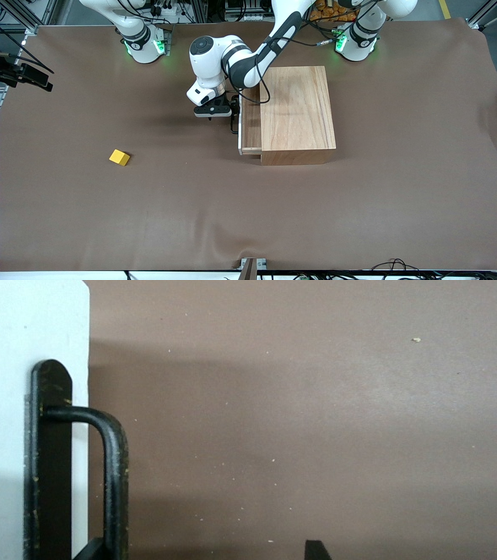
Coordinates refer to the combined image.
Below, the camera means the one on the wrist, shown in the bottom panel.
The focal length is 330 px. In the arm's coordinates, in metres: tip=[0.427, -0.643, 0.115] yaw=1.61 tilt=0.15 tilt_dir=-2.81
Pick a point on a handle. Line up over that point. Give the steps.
Handle: at (113, 508)
Where the gripper would land: (224, 513)
Offset right in the image ≈ -0.037 m
Offset up in the image ≈ 0.030 m
Image right, in the arm's axes = (cos(yaw), sin(yaw)) = (cos(1.61), sin(1.61)) = (-0.039, 0.999)
Image up, in the arm's axes = (-sin(yaw), cos(yaw)) = (-0.999, -0.039)
Move = offset right × image right + offset up × image up = -0.037 × (-0.039, 0.999) + 0.030 × (-0.999, -0.039) = (-0.029, -0.038) m
New position = tip + move = (0.427, -0.643) + (-0.029, -0.038) = (0.398, -0.681) m
Length of the move = √((-0.029)² + (-0.038)²) = 0.048 m
Lined up already (within 0.02 m)? 0.048 ≥ 0.02, so no
